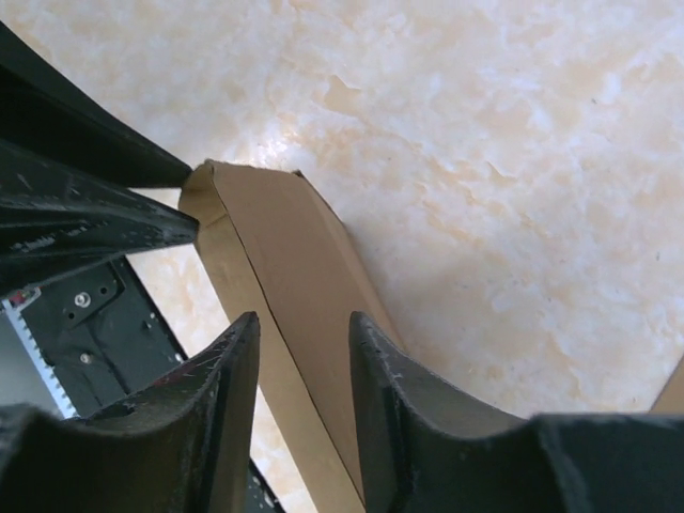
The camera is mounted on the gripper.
Which object has the greater depth, the spot at pixel 78,187 or the spot at pixel 421,174?
Answer: The spot at pixel 421,174.
Tell me how far into the scene the spot at pixel 317,75 sits, measured from the camera. In mm, please.
Answer: 404 millimeters.
Would the spot at pixel 311,107 be more than 300 millimeters from the camera in this shot?
Answer: Yes.
What's the depth of the spot at pixel 103,237 in this frame in mm?
Answer: 143 millimeters.
what depth is the spot at pixel 495,34 at
In mm, please.
Answer: 386 millimeters.
What depth does the camera see the spot at pixel 93,284 at in mm?
Answer: 409 millimeters.
